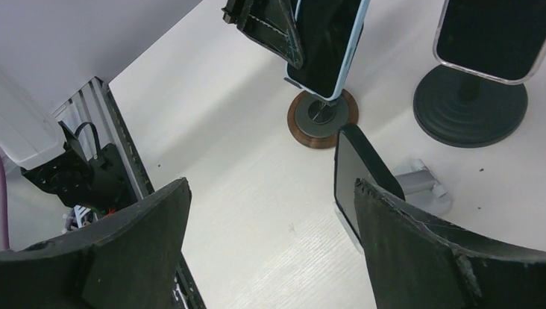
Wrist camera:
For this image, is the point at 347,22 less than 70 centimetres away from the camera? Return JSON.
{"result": true}
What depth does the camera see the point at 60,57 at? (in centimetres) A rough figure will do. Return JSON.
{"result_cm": 63}
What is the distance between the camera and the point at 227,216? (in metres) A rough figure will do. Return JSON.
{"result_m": 0.43}
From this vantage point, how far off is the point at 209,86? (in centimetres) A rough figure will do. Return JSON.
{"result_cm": 54}
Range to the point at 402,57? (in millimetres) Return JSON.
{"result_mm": 422}
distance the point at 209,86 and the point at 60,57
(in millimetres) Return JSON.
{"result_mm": 338}
